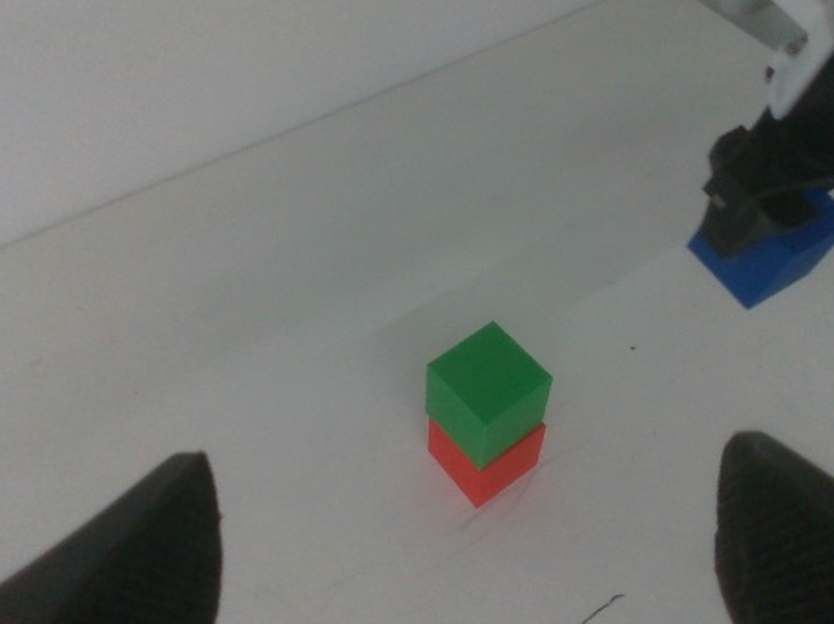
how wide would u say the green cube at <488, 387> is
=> 66 mm
